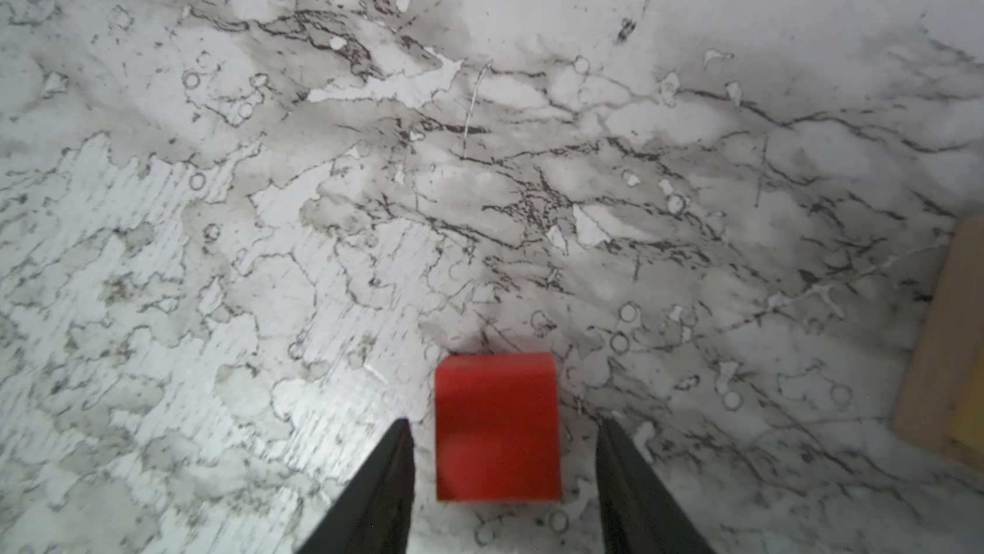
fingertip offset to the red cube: 2 mm to the left, 6 mm up, 1 mm back
